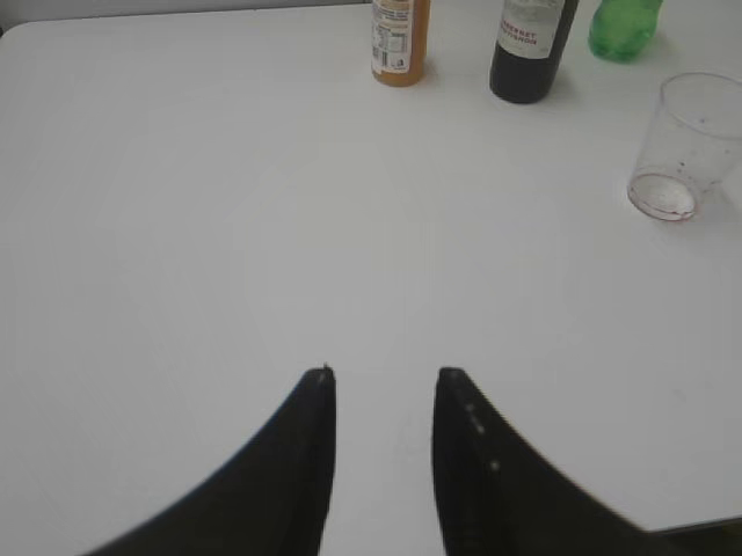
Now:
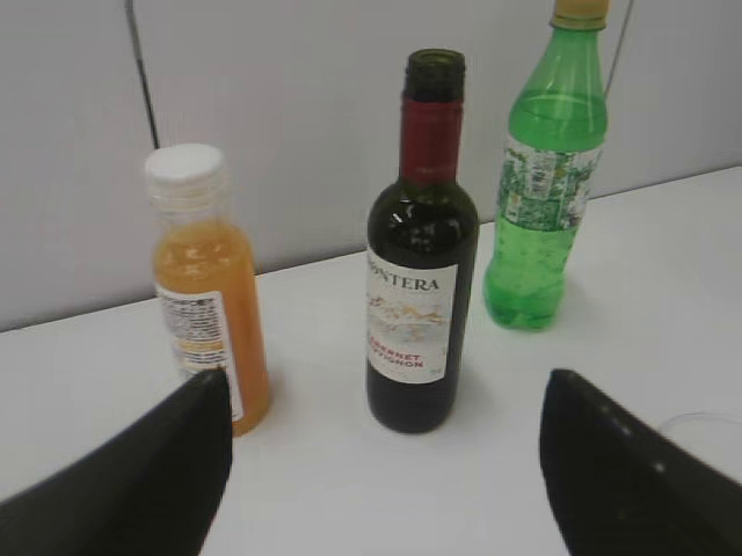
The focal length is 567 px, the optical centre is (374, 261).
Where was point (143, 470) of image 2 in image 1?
on the gripper
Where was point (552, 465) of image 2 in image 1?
on the gripper
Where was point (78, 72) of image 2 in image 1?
out of view
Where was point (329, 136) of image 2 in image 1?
out of view
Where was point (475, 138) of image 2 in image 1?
out of view
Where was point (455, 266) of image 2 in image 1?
out of view
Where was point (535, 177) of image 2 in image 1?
out of view
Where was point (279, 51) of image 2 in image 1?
out of view
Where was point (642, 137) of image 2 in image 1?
out of view
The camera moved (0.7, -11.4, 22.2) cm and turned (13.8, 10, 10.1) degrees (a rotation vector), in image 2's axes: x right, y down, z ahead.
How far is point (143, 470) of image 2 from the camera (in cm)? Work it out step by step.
Same point in image 1: it moves with the camera, so can't triangulate
Estimated depth ≈ 8.1 cm
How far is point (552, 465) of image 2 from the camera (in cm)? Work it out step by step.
Same point in image 1: it moves with the camera, so can't triangulate
Estimated depth ≈ 11.1 cm
